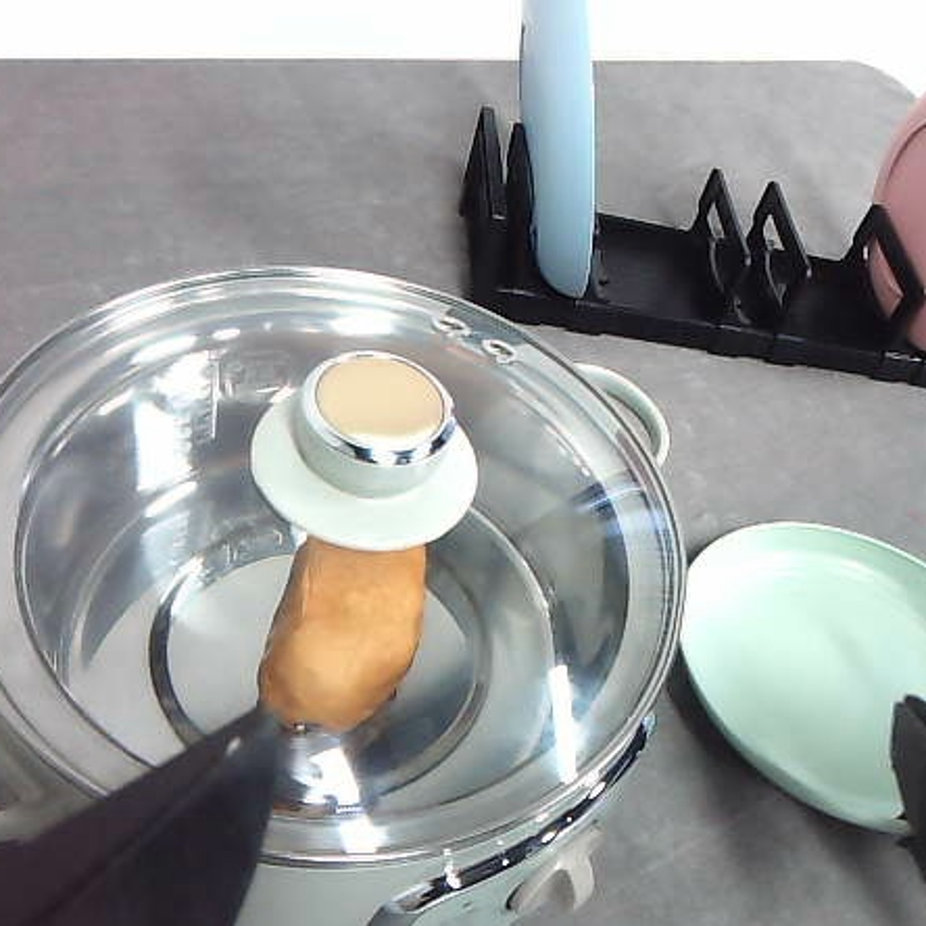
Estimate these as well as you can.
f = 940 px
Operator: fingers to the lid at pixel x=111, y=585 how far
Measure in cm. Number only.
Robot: 31.7
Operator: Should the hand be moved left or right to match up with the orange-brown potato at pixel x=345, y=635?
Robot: left
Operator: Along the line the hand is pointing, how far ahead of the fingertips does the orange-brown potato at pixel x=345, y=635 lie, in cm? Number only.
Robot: 19.7
